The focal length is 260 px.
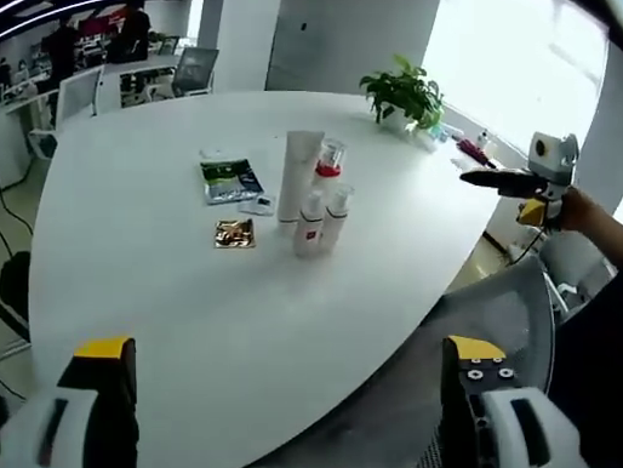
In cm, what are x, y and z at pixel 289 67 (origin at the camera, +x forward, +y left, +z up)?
(313.4, 28.4, 241.2)

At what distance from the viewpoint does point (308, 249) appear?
39.9 cm

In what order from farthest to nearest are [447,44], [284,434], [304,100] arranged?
[447,44], [304,100], [284,434]

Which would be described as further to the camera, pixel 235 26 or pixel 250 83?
pixel 250 83

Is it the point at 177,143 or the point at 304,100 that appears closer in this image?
the point at 177,143

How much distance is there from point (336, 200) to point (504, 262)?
2.368 metres

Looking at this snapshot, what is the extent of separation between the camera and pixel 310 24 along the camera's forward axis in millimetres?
2570

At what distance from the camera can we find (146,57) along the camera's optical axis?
1.960 m

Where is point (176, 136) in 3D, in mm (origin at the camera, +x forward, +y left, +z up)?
(625, 386, 282)

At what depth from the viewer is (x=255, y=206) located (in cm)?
47.3

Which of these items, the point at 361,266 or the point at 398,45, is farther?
the point at 398,45

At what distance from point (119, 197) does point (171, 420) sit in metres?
0.426

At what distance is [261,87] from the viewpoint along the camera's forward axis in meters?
2.792

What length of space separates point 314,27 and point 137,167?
3.326 meters

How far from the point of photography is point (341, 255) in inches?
17.22

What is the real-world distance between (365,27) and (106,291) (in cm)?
319.1

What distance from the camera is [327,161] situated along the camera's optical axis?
0.374 meters

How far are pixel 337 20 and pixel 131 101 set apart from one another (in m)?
3.086

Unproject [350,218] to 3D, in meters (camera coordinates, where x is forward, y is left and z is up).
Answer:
(0.517, -0.080, 0.031)

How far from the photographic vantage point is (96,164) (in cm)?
46.0

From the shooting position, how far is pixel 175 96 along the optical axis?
5.828ft

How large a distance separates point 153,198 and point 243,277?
258 mm

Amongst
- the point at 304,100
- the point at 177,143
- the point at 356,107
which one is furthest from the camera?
the point at 356,107
